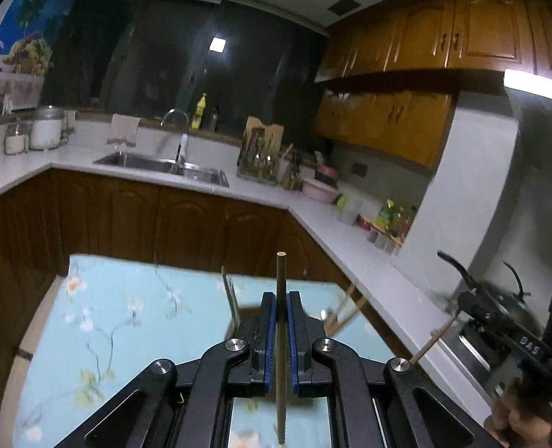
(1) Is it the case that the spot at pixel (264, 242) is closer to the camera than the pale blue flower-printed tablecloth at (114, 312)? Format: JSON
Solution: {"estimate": false}
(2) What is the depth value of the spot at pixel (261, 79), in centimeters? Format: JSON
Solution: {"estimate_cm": 168.5}
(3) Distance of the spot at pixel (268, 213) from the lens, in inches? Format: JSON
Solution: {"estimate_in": 54.3}
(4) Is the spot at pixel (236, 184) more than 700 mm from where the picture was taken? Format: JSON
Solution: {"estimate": true}
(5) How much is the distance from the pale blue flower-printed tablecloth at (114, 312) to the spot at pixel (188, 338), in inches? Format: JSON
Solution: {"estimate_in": 6.4}
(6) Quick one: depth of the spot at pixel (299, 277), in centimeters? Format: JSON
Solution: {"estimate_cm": 112.5}
